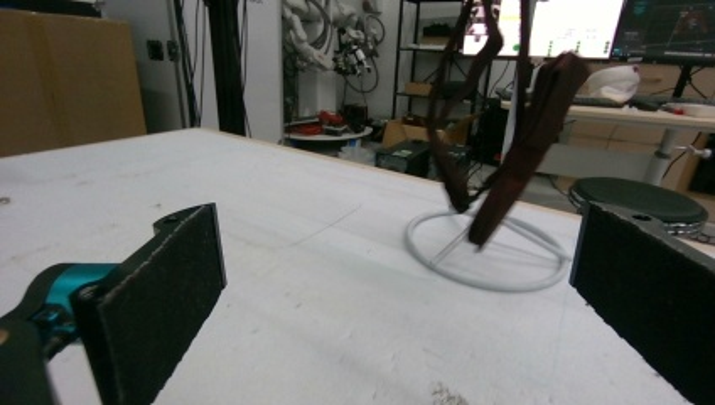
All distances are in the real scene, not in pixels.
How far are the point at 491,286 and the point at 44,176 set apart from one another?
0.52 m

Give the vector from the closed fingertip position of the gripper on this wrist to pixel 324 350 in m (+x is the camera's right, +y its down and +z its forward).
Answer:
(-0.027, 0.076, 0.092)

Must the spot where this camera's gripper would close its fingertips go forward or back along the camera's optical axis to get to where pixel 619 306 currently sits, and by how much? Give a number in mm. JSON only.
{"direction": "back", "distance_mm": 36}

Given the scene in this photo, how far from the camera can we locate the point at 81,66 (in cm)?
158.1

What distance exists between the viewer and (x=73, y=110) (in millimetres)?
1595

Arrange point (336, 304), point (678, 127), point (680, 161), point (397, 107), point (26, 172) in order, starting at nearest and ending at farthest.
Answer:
point (336, 304) → point (26, 172) → point (678, 127) → point (680, 161) → point (397, 107)

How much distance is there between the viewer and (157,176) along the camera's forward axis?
0.46 m

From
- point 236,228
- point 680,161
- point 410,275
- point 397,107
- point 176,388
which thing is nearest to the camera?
point 176,388

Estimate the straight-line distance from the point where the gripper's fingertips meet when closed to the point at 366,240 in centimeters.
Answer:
21.6

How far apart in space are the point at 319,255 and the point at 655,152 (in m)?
1.81

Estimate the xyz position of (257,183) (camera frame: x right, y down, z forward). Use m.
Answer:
(-0.121, -0.023, 0.445)

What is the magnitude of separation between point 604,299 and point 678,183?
106.01 inches

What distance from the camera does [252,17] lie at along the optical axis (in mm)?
2202

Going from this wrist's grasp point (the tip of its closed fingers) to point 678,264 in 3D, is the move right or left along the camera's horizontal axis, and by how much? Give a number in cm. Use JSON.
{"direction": "right", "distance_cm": 4.7}

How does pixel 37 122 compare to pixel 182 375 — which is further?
pixel 37 122

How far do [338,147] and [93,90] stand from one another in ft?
5.33

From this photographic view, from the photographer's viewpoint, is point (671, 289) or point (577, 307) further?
point (577, 307)

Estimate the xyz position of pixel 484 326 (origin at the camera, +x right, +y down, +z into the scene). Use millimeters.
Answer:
(79, 77, 226)

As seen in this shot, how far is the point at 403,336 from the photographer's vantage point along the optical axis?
0.22m

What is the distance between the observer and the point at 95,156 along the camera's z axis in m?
0.53

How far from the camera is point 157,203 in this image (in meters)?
0.38

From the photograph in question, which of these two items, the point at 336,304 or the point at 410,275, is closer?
the point at 336,304

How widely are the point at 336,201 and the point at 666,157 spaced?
1.73 m

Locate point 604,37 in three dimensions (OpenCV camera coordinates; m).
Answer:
(0.880, -0.583, 1.292)

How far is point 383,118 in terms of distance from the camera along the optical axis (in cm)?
331.4

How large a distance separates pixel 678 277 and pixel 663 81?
6.764 feet

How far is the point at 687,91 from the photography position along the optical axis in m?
1.46
